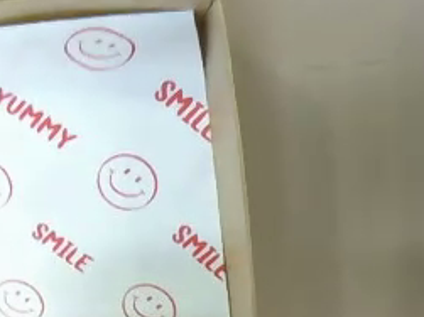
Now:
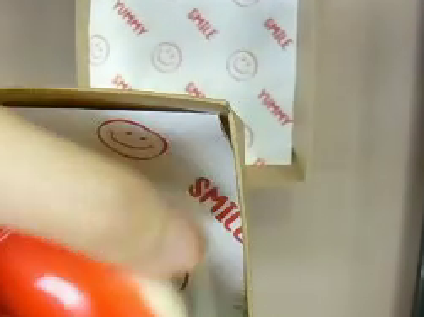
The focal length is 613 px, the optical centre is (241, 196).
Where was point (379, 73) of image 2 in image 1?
out of view
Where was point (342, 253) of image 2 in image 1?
out of view
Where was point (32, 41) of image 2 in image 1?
out of view
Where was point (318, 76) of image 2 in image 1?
out of view
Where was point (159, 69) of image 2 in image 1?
out of view
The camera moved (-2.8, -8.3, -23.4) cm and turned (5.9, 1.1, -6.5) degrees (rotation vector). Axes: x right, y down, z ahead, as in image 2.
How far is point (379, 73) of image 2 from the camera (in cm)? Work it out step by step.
Match in image 1: out of view, so can't triangulate
Depth ≈ 35.3 cm
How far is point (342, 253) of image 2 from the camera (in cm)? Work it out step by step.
Match in image 1: out of view, so can't triangulate
Depth ≈ 38.9 cm
